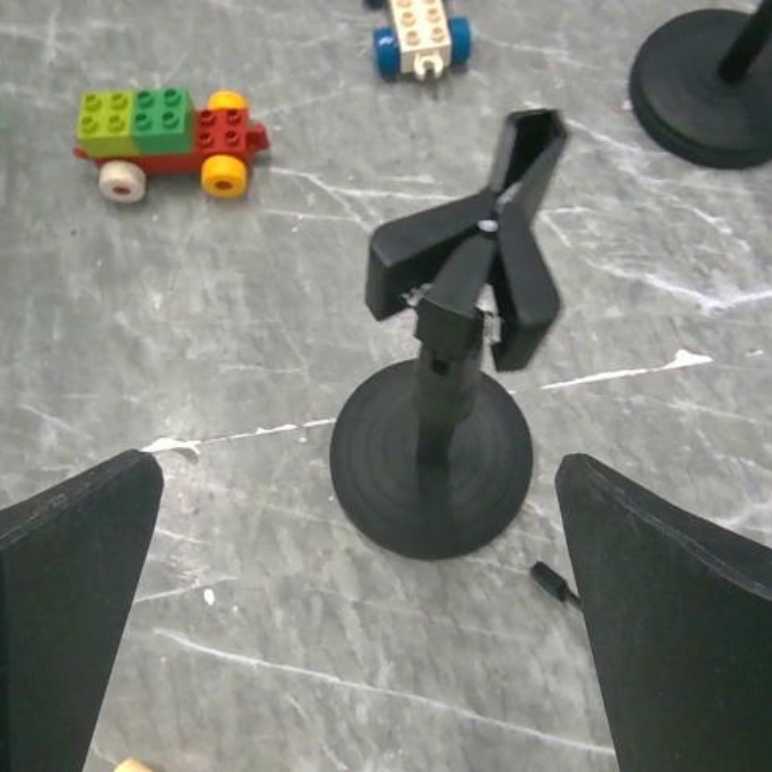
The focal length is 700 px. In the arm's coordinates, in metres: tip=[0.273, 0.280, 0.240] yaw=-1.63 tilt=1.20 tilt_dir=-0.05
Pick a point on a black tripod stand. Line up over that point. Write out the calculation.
Black tripod stand: at (724, 84)
Spot straight below the gripper: (385, 561)
Offset right in the picture ≈ 0.213 m
Offset up in the picture ≈ 0.288 m
Picture right, in the arm's axes = (cos(yaw), sin(yaw)) = (cos(-1.63), sin(-1.63)) = (-0.059, -0.998)
Picture up, in the arm's axes = (-sin(yaw), cos(yaw)) = (0.998, -0.059)
Move = offset right · picture right + offset up · picture up = 0.213 · (-0.059, -0.998) + 0.288 · (0.998, -0.059) = (0.275, -0.230) m
Goal = tip + move = (0.273, 0.280) + (0.275, -0.230) = (0.548, 0.050) m
Length of the move = √(0.275² + (-0.230)²) = 0.359 m
Lined up before the move (within 0.02 m)? 0.359 ≥ 0.02, so no
